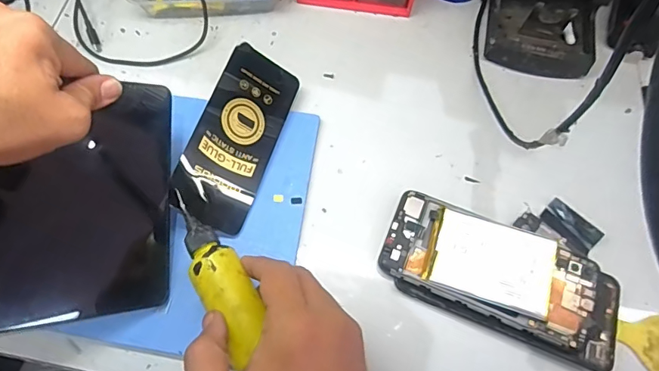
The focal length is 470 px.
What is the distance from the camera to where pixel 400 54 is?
48.0 cm

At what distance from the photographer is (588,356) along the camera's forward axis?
36.7 centimetres

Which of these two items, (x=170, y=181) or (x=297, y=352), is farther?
(x=170, y=181)

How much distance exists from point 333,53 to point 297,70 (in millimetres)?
46

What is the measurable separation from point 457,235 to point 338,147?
128mm

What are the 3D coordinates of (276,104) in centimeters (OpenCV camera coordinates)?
(-4.9, -7.3, 42.0)

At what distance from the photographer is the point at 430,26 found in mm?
493

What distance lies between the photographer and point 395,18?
0.494 m

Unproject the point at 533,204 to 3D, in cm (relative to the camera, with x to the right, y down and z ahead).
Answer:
(17.3, 1.5, 41.9)

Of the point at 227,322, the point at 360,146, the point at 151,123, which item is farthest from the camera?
the point at 360,146

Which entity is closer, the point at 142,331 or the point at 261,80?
the point at 142,331

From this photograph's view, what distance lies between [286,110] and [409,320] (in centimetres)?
20.5

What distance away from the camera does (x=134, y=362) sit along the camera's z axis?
0.356 metres

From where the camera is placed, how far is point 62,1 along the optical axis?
0.481 m

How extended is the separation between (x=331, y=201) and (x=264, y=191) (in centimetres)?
5.9

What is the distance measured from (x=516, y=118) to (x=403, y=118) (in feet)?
0.340

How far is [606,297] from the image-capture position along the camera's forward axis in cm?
39.0

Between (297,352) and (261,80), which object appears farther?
(261,80)

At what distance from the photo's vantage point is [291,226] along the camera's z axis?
398mm

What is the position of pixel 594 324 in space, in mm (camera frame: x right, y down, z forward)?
(194, 101, 373)

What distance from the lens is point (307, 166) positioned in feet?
1.369

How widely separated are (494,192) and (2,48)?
37.9cm

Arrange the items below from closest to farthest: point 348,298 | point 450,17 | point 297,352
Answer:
point 297,352 → point 348,298 → point 450,17
